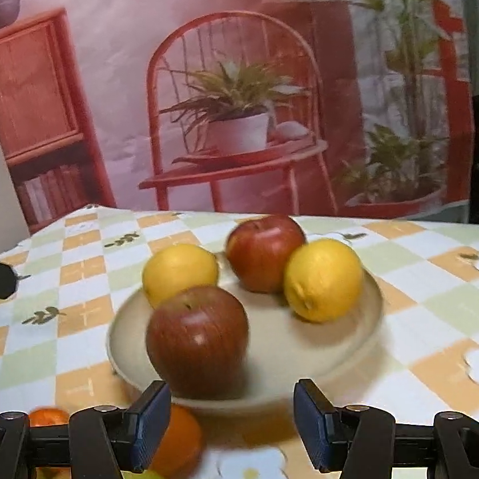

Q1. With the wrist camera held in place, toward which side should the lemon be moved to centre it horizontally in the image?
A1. Left.

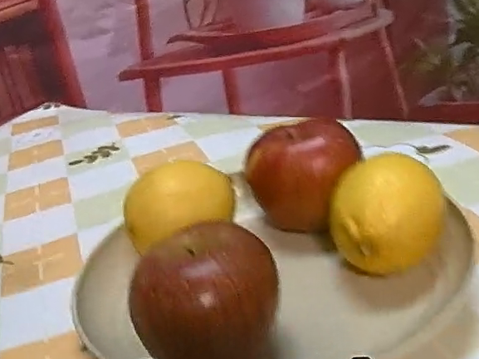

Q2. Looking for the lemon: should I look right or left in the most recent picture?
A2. Right.

